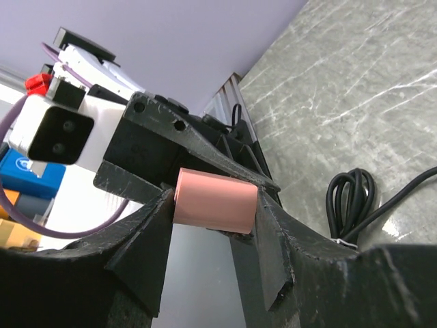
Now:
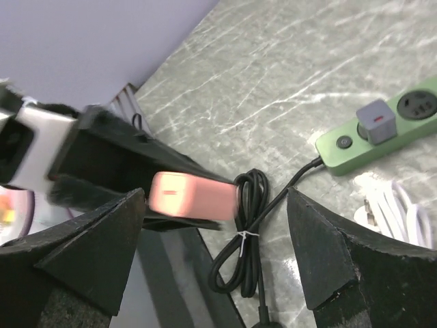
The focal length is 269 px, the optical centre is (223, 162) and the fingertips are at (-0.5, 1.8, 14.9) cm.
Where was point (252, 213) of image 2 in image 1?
[350, 219]
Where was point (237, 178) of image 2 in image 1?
[336, 177]
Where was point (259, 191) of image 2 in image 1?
[362, 195]
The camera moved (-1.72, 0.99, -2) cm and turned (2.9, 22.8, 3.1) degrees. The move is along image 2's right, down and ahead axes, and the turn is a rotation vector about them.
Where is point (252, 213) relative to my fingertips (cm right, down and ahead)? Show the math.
In image 1: (350, 219)
Lens distortion: small, but the point shifts too little to triangulate reliably
Estimated depth ≈ 35.0 cm
Right of the camera = (x - centre x) × depth / focal length = (252 - 223) × 35.0 / 269 = 3.8 cm
Down from the camera = (y - centre y) × depth / focal length = (213 - 162) × 35.0 / 269 = 6.6 cm
Offset = (right, down, depth) - fingertips = (3.8, 6.6, 35.0) - (-0.5, 1.8, 14.9) = (4.3, 4.8, 20.1) cm
Between the fingers? no
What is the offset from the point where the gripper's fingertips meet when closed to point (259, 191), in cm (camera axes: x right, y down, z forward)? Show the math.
In image 1: (362, 195)
Lens distortion: small, but the point shifts too little to triangulate reliably
Estimated depth ≈ 36.0 cm
Right of the camera = (x - centre x) × depth / focal length = (259 - 223) × 36.0 / 269 = 4.8 cm
Down from the camera = (y - centre y) × depth / focal length = (191 - 162) × 36.0 / 269 = 3.9 cm
Offset = (right, down, depth) - fingertips = (4.8, 3.9, 36.0) - (-0.5, 1.8, 14.9) = (5.3, 2.1, 21.1) cm
Between the fingers? no
